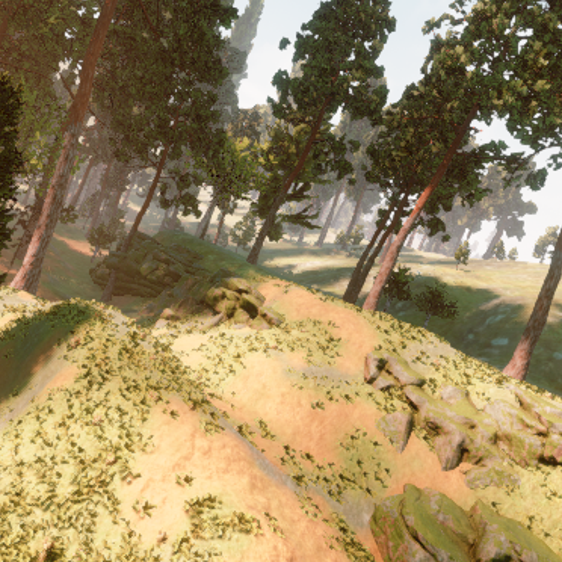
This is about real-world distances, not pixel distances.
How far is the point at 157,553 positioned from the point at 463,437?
16.3 m

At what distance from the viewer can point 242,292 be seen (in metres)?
34.2

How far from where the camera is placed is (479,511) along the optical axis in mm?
24020

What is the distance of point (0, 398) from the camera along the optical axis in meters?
23.4

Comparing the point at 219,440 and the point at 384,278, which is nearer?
the point at 219,440

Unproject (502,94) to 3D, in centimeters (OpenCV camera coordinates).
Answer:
(1292, -1130, 3034)

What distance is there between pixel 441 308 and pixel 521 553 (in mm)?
27721

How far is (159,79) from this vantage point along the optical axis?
4063 cm

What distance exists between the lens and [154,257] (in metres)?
42.8

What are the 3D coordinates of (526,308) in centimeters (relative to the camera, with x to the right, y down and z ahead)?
(2093, 205, 4726)

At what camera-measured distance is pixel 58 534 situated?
1612 cm

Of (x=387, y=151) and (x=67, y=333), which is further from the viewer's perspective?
(x=387, y=151)

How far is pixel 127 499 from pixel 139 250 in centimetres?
2878

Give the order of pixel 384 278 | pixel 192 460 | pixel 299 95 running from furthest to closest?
pixel 299 95 → pixel 384 278 → pixel 192 460

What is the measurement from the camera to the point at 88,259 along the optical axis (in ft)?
192

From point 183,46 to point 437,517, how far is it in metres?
36.3

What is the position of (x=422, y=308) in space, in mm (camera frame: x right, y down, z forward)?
(11908, 2139, 45711)

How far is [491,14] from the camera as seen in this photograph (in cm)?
3202

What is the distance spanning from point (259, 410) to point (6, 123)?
66.4ft

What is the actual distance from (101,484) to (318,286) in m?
43.0

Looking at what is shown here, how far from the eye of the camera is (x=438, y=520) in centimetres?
2272

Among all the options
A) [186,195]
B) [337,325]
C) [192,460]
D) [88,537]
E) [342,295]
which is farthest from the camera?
[342,295]

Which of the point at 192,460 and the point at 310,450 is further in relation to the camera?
the point at 310,450
